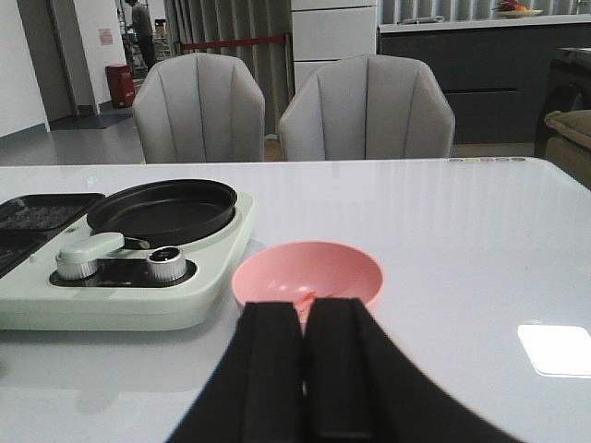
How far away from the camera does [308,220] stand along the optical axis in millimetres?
654

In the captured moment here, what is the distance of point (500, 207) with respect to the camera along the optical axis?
2.169ft

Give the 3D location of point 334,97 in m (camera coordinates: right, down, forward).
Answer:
(0.122, -0.332, 1.332)

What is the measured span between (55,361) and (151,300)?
10.9cm

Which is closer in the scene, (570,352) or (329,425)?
(329,425)

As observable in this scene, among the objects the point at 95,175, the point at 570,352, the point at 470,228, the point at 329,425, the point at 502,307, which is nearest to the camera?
the point at 329,425

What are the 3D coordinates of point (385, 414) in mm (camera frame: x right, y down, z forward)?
(15, 32, 72)

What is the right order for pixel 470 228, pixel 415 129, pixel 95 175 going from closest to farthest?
pixel 470 228 → pixel 95 175 → pixel 415 129

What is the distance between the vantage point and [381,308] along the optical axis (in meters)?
0.447

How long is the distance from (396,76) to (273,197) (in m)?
0.729

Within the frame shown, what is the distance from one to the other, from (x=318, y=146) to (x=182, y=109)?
704 mm

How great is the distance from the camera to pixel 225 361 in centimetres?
8.8

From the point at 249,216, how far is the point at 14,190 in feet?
1.819

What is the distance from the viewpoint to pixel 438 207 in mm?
673

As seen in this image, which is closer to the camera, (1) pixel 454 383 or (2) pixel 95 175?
(1) pixel 454 383

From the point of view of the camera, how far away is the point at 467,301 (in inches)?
17.77

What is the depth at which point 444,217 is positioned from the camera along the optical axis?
0.638m

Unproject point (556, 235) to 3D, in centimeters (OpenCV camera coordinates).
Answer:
(32.8, 3.1, 57.1)

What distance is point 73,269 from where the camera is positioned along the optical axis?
15.89 inches

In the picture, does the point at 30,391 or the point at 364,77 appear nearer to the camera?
the point at 30,391

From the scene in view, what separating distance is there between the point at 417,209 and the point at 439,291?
0.705 feet

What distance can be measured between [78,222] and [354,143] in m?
0.956

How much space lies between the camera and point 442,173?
0.809 meters
